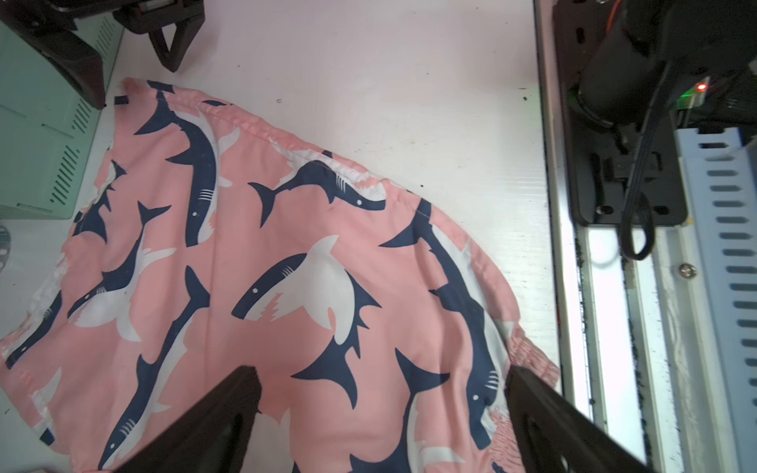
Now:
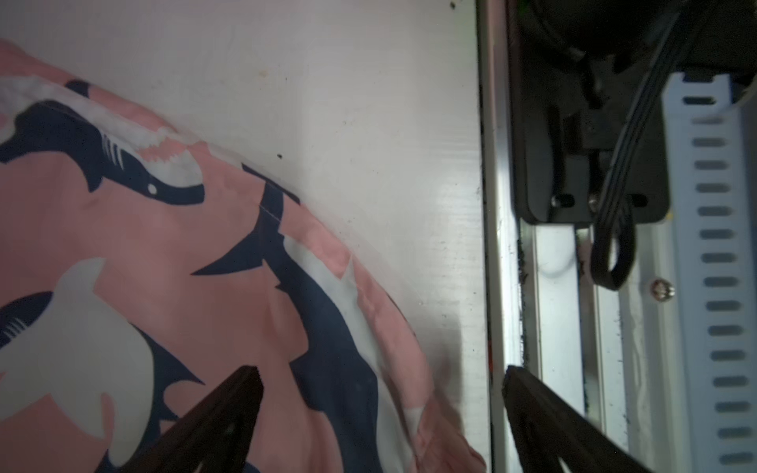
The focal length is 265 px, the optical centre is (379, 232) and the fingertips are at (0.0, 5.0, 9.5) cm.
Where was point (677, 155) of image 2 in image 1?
[694, 181]
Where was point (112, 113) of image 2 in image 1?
[343, 165]
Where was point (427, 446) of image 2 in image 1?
[517, 346]
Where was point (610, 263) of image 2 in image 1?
[637, 246]
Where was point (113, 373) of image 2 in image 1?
[335, 296]
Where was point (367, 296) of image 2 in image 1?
[477, 260]
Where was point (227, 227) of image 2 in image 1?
[396, 222]
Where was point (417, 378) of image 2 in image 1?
[510, 305]
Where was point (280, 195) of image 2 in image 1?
[429, 204]
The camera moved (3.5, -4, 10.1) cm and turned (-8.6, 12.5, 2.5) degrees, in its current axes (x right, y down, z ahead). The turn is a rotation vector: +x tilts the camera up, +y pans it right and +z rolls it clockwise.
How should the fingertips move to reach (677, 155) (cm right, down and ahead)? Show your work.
Same point in image 1: (694, 181)
Lens distortion: small
Corrected for the turn = (694, 181) rotated by (8.6, -12.5, -2.5) degrees = (588, 142)
Disparity in x = 588 - 677 = -89 px
Pixels from centre = 588 - 379 = 209 px
Depth = (focal length × move right - pixels from centre × move ahead) / disparity = (265 × 3.5 - 209 × 10.1) / (-89) = (927.5 - 2110.9) / (-89) = -1183.4 / (-89) = 13.3 cm
Right of the camera ≈ 15.0 cm
Down from the camera ≈ -3.7 cm
Offset = (right, down, depth) - fingertips = (15.0, -3.7, 13.3) - (0.0, 5.0, 9.5) = (15.0, -8.7, 3.8) cm
If I closed now, would that point be between the fingertips? no
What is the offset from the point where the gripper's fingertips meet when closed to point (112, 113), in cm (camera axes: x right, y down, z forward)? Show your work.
Same point in image 1: (343, 165)
Lens distortion: small
Corrected for the turn = (343, 165) rotated by (8.6, -12.5, -2.5) degrees = (273, 118)
Disparity in x = 273 - 112 = 161 px
Pixels from centre = 273 - 379 = -106 px
Depth = (focal length × move right - pixels from centre × move ahead) / disparity = (265 × 3.5 - (-106) × 10.1) / 161 = (927.5 - (-1070.6)) / 161 = 1998.1 / 161 = 12.4 cm
Right of the camera ≈ -12.6 cm
Down from the camera ≈ -5.2 cm
Offset = (right, down, depth) - fingertips = (-12.6, -5.2, 12.4) - (0.0, 5.0, 9.5) = (-12.6, -10.2, 2.9) cm
If I closed now, would that point be between the fingertips? no
